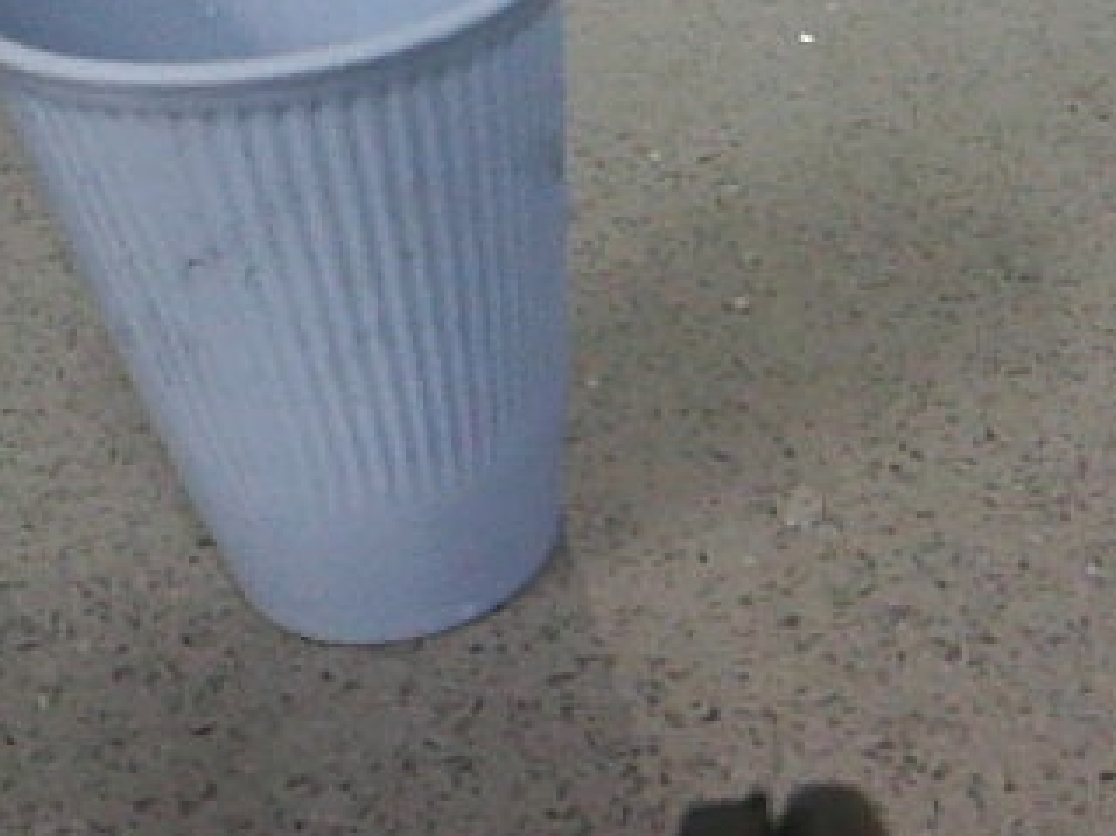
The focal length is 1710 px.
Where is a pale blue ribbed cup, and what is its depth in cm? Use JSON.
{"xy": [309, 229], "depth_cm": 21.9}
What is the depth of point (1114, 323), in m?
0.35
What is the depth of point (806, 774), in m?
0.25
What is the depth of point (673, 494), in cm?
30.7
